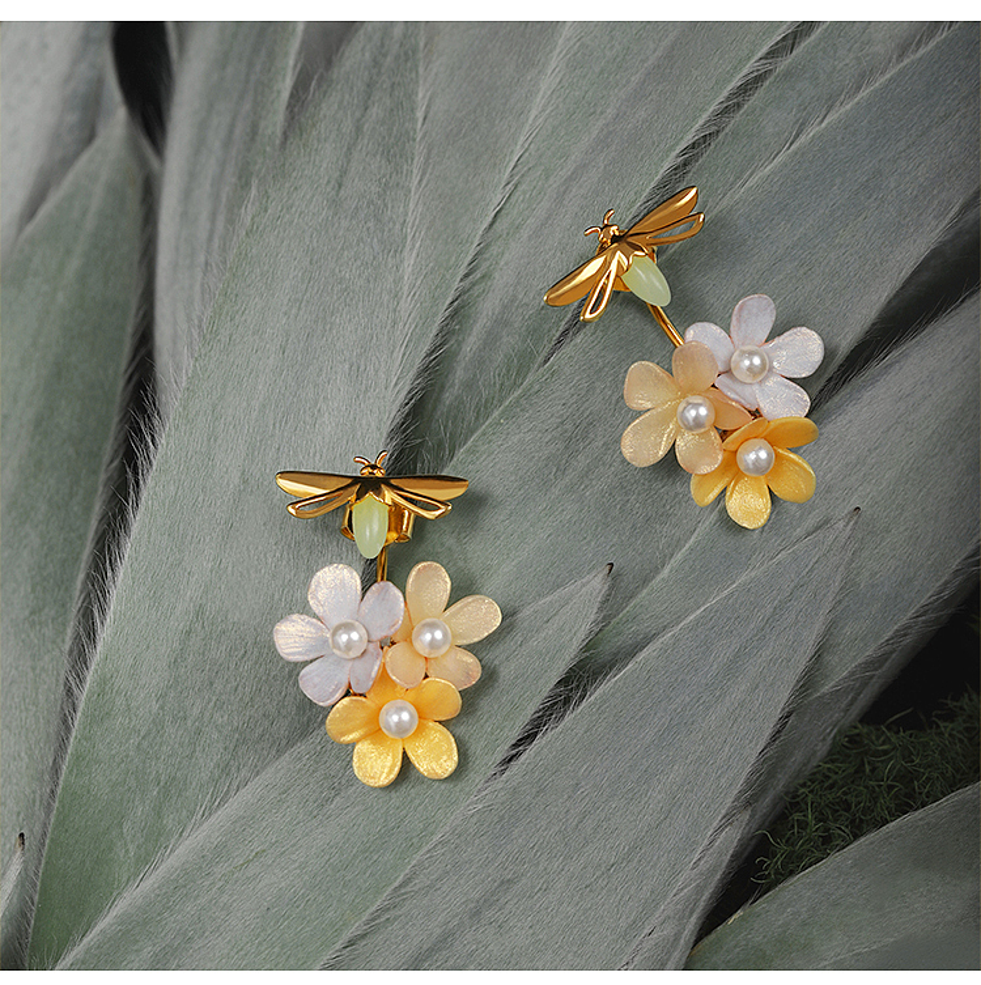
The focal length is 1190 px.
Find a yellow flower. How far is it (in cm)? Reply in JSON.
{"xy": [398, 729], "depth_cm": 10.8}
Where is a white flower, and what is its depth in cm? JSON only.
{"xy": [761, 359], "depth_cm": 11.2}
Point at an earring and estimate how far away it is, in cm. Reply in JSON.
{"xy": [708, 376], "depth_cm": 11.1}
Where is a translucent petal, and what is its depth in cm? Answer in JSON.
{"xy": [650, 436], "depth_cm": 11.2}
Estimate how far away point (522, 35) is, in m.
0.12
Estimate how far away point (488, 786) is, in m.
0.11
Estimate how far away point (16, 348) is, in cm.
12.1
